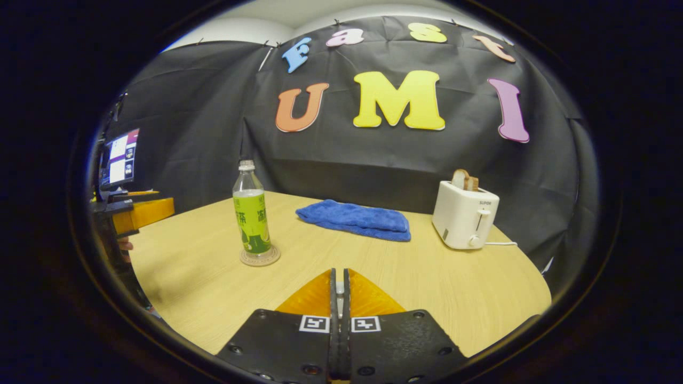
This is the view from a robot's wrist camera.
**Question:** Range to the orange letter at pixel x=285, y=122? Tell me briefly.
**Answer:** Maybe 76.5 centimeters.

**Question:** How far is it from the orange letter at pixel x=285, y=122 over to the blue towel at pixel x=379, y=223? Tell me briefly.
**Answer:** roughly 72.7 centimeters

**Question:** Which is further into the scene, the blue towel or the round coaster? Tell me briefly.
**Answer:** My answer is the blue towel.

